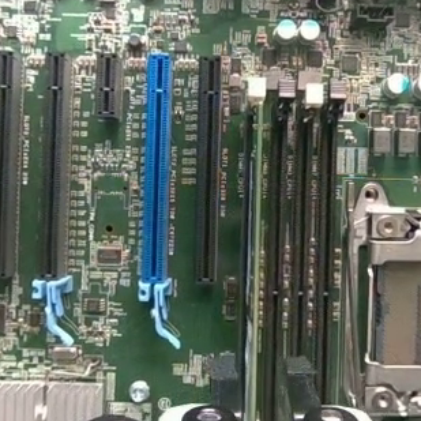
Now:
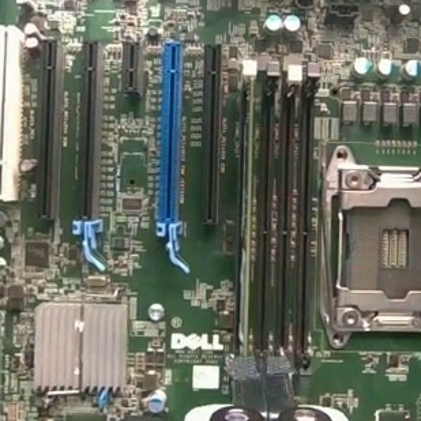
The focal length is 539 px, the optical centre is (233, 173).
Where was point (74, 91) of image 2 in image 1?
[36, 115]
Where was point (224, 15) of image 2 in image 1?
[224, 20]
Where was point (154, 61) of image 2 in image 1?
[137, 78]
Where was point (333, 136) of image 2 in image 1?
[360, 171]
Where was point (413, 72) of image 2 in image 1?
out of view
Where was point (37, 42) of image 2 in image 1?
out of view
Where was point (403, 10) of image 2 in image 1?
out of view
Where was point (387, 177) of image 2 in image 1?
out of view
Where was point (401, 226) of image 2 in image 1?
out of view
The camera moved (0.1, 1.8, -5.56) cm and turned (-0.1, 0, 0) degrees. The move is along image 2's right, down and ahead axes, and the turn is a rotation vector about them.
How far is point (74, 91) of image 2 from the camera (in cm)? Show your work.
Match in image 1: (36, 115)
Lens distortion: small
Corrected for the turn = (36, 115) rotated by (0.1, 0, 0) degrees = (36, 114)
Parallax in x = 36 - 74 = -38 px
Pixels from centre = 36 - 233 = -197 px
Depth = (focal length * move right - pixels from centre * move ahead) / parallax = (539 * 0.1 - (-197) * (-5.56)) / (-38) = (53.9 - 1095.32) / (-38) = -1041.42 / (-38) = 27.4 cm
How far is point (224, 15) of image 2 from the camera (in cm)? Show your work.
Match in image 1: (224, 20)
Lens distortion: small
Corrected for the turn = (224, 20) rotated by (0.1, 0, 0) degrees = (224, 19)
Parallax in y = 19 - 15 = 4 px, too small to triangulate
Estimated depth: about 27.9 cm
